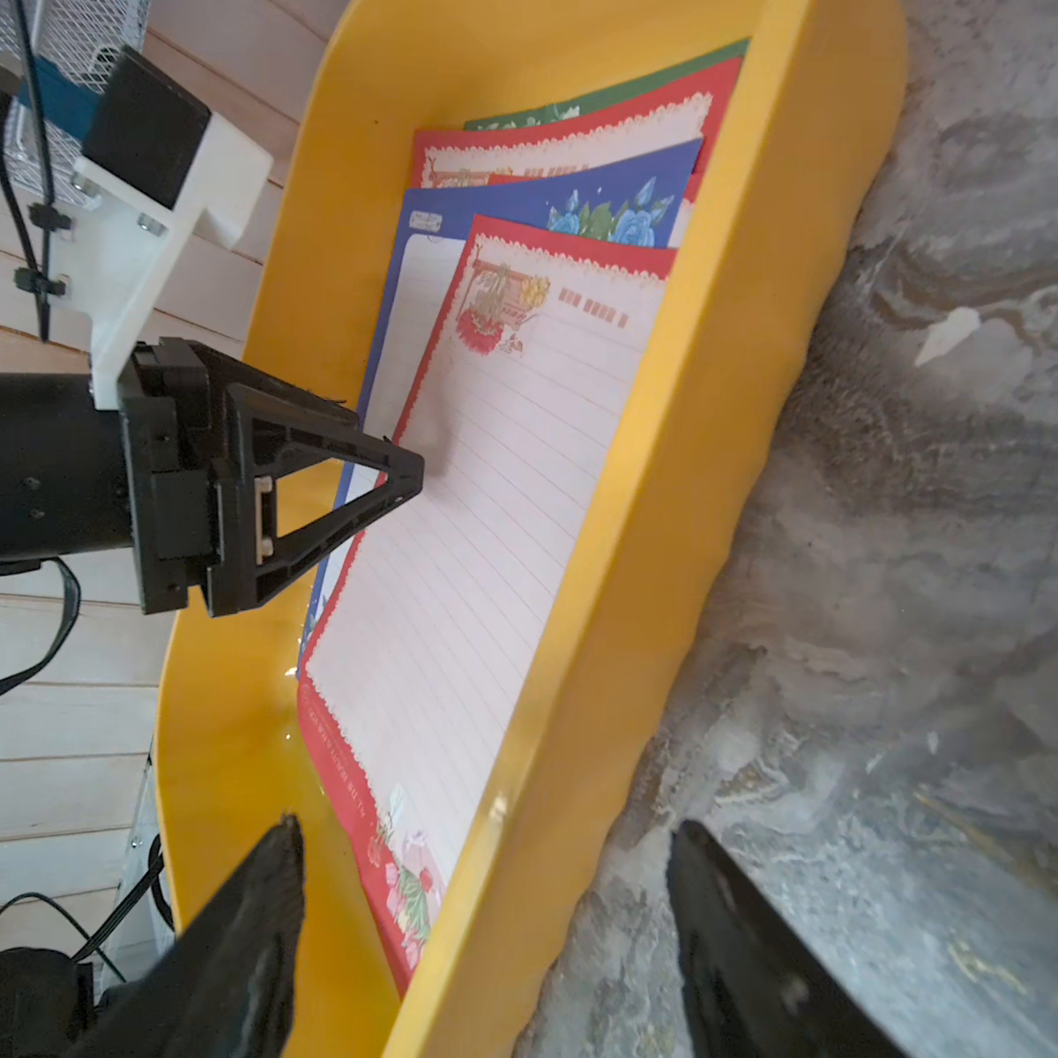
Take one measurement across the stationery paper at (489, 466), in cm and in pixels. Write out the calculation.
True span ≈ 24.6 cm
Edge pixels: (351, 839), (575, 237)
Span in the image = √((575 - 351)² + (839 - 237)²) = 642 px
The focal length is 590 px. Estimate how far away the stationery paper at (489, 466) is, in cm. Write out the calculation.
Depth = focal length · true span / span in the image = 590 · 24.6 / 642 = 22.6 cm
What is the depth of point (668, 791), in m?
0.158
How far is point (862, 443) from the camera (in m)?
0.135
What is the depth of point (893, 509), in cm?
12.8
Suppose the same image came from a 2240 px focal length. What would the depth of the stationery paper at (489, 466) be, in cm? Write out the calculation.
Depth = focal length · true span / span in the image = 2240 · 24.6 / 642 = 85.8 cm
